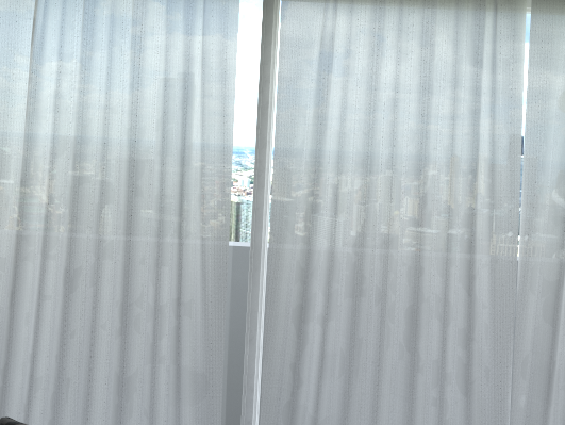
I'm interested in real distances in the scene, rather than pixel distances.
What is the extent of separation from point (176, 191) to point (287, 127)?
589 mm

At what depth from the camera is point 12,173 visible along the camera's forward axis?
4.31m

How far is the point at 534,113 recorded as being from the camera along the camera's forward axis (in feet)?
13.6

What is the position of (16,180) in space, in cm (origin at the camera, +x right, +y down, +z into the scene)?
(-121, -15, 433)

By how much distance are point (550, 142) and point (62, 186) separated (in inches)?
87.4

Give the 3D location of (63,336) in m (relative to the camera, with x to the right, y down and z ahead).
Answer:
(-0.98, 0.55, 4.26)

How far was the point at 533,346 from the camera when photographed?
4.22 meters

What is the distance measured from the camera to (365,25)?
419 centimetres

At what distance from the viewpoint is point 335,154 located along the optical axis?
4184 millimetres

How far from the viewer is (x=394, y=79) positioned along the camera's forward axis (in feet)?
13.6

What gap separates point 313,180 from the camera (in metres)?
4.13

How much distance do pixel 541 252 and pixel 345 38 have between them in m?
1.30

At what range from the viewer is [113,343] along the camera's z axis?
170 inches

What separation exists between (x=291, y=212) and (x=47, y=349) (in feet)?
4.19

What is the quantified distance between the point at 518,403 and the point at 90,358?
6.33 feet

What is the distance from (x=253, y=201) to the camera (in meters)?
4.33

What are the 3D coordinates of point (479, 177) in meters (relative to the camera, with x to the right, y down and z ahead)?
(0.88, -0.16, 4.18)

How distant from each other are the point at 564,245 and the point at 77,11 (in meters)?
2.42
